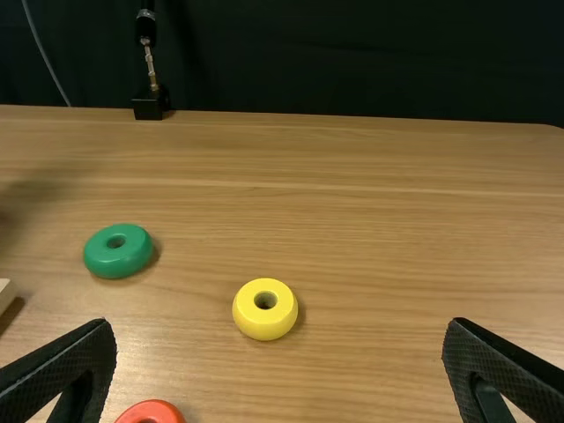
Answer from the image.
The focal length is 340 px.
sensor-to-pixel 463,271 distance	307 millimeters
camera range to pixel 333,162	463 millimeters
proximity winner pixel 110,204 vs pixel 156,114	pixel 110,204
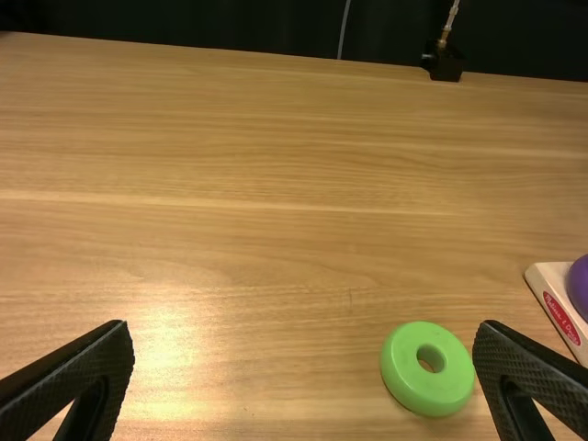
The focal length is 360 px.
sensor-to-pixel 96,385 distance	67 millimeters
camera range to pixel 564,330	240 millimeters
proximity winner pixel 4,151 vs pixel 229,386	pixel 229,386
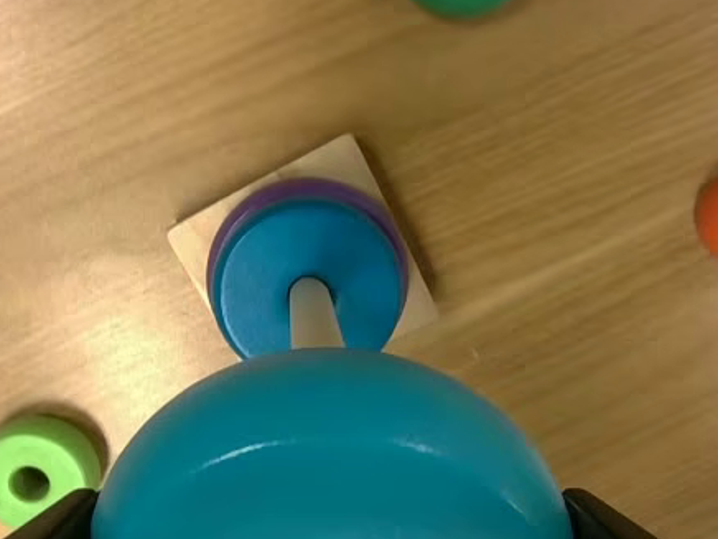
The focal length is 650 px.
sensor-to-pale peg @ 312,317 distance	182 millimeters
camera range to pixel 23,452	262 millimeters
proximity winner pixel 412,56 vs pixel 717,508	pixel 412,56
